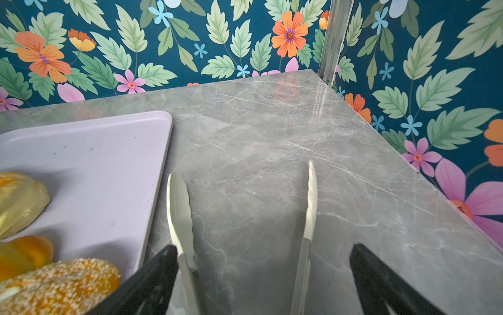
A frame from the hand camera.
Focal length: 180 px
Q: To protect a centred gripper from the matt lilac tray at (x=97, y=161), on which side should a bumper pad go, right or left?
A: Left
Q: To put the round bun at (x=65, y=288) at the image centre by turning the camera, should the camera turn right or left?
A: Left
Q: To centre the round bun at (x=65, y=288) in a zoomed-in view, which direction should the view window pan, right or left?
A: Left
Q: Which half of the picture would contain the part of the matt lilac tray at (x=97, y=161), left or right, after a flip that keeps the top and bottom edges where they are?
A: Right
